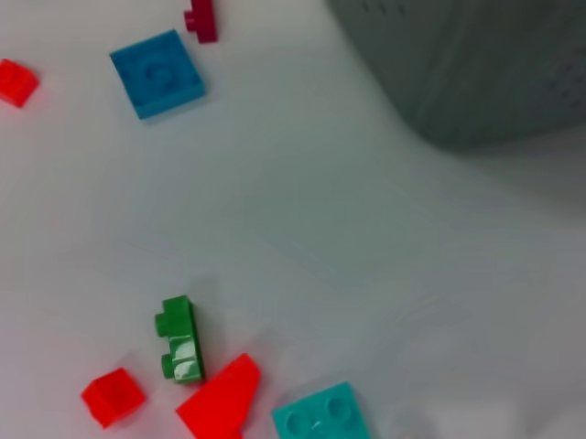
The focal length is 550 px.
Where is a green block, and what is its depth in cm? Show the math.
Position in the image: (179, 339)
Edges: (170, 298), (185, 384)
Apparent size = √((185 − 170)² + (384 − 298)²) = 87 px
Actual size ≈ 3.2 cm
Distance from the camera = focal length × actual size ÷ apparent size = 550 × 3.2 ÷ 87 = 20.2 cm
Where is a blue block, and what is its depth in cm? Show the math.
Position in the image: (157, 73)
Edges: (145, 40), (172, 107)
Apparent size = √((172 − 145)² + (107 − 40)²) = 72 px
Actual size ≈ 3.4 cm
Distance from the camera = focal length × actual size ÷ apparent size = 550 × 3.4 ÷ 72 = 26.0 cm
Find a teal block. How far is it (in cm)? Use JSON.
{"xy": [320, 419], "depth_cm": 20.3}
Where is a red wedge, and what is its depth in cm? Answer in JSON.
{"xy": [220, 402], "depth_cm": 20.2}
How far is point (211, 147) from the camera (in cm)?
24.9
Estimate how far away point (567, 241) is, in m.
0.238
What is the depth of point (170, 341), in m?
0.208
